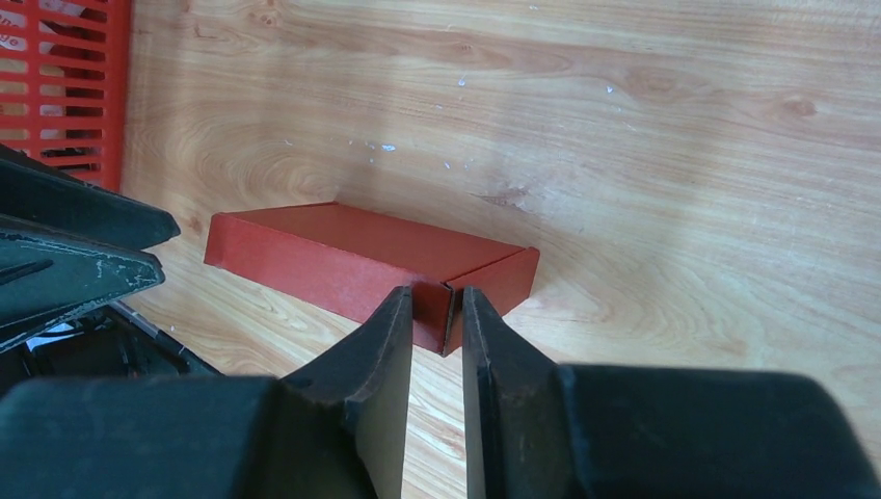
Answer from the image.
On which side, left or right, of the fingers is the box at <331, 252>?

For the box at <331, 252>, it's left.

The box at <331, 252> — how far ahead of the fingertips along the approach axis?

Something like 23 mm.

